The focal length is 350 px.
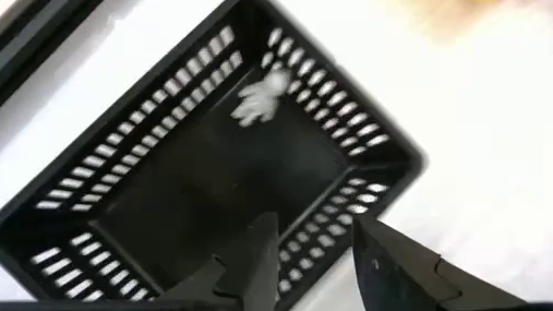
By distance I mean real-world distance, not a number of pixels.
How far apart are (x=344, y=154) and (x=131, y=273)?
0.132 metres

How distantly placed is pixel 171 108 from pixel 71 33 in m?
0.086

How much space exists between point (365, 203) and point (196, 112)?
102 millimetres

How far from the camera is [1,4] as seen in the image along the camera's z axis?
0.643ft

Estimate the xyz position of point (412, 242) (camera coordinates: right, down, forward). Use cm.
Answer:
(3.2, 2.1, 8.2)

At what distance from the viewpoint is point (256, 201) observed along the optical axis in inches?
7.78

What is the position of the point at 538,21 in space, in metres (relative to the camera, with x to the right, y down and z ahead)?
(0.164, -0.084, 0.219)

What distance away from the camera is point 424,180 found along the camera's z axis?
20.8 cm

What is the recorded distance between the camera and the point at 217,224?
0.196m

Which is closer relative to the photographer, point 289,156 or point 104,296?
point 104,296

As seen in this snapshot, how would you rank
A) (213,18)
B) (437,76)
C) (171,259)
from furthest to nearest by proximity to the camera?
(437,76)
(171,259)
(213,18)

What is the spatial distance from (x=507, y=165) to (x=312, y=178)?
4.78 inches

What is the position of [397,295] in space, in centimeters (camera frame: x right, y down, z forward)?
(2.5, 2.9, 7.2)

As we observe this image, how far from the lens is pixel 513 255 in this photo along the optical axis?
20.6cm

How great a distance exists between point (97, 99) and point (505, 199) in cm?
24.8

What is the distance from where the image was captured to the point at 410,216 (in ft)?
0.676

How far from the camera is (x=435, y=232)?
0.206 meters

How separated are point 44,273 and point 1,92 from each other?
0.112 m

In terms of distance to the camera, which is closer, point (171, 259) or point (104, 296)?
point (104, 296)

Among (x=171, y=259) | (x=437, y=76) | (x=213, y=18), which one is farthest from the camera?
(x=437, y=76)

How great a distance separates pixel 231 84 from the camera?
199mm

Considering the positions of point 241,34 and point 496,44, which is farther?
point 496,44

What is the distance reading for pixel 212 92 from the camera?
19.4cm
